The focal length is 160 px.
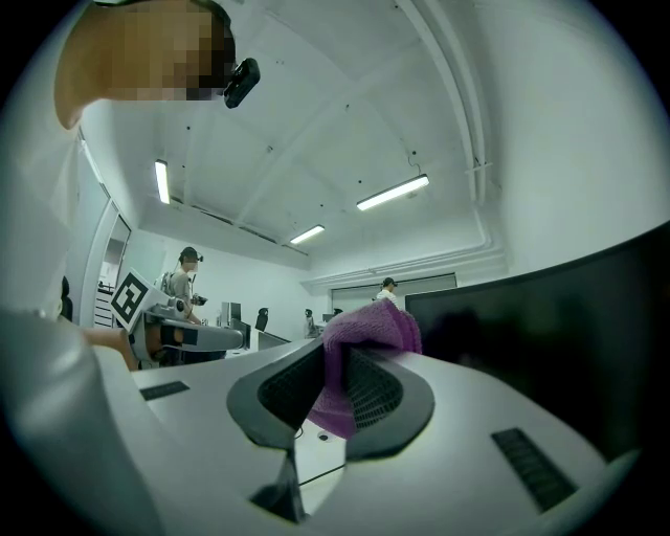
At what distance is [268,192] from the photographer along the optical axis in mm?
3115

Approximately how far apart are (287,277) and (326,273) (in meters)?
1.33

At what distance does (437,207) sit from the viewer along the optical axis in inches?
120.28

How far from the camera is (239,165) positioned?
2374mm

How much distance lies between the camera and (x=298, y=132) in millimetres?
1892

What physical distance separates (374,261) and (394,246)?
0.64m

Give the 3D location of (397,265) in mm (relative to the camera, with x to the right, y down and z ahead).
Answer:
(1314, 67, 3172)

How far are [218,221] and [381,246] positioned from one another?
180.85 inches

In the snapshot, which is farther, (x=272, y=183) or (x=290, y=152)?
(x=272, y=183)

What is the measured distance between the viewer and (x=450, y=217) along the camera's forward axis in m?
2.83

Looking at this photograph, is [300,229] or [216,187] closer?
[216,187]

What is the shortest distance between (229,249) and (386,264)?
13.607 ft

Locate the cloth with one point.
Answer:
(372, 324)

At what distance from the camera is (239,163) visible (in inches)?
91.97

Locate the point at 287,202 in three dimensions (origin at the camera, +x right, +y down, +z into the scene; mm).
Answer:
(-1105, -1404, 3518)

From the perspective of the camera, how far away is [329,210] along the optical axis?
3.81 metres

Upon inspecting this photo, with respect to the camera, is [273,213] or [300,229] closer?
[273,213]

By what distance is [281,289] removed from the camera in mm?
4930
